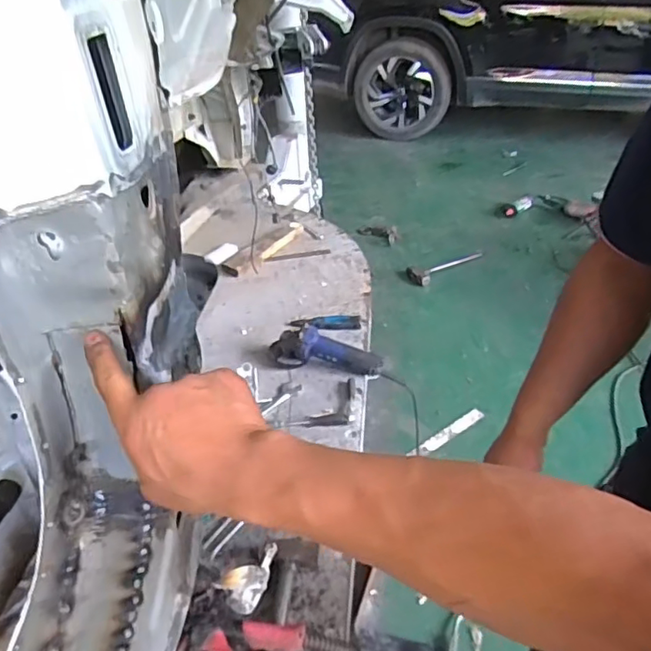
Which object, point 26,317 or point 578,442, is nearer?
point 26,317

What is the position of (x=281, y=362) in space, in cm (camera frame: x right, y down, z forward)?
(-11.3, 9.5, 146.6)

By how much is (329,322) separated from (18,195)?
1265 millimetres

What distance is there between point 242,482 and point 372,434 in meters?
1.718

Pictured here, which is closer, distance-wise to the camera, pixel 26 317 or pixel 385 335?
pixel 26 317

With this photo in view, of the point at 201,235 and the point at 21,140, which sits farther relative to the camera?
the point at 201,235

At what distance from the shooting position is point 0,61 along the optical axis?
328 millimetres

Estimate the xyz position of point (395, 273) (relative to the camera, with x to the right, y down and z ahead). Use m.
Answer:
(0.350, -0.259, 2.869)

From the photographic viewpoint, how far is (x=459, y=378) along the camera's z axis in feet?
7.494

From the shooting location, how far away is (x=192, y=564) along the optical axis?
0.619 metres

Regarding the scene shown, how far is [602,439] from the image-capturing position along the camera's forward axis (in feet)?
5.868

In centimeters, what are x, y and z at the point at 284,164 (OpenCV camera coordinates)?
(-19.6, -76.6, 273.8)

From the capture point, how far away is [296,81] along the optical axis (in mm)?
2601

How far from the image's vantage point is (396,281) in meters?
2.851

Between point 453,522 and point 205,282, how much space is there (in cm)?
185.0

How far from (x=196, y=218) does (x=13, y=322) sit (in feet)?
3.389

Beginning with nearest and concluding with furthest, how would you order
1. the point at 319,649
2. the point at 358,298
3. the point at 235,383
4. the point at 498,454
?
the point at 235,383 < the point at 498,454 < the point at 319,649 < the point at 358,298

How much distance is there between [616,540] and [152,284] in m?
0.358

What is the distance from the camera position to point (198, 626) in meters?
0.854

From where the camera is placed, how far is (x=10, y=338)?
404mm

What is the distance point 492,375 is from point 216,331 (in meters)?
1.184

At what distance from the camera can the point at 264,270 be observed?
6.352 ft

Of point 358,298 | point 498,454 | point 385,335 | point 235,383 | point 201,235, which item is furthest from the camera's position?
point 385,335
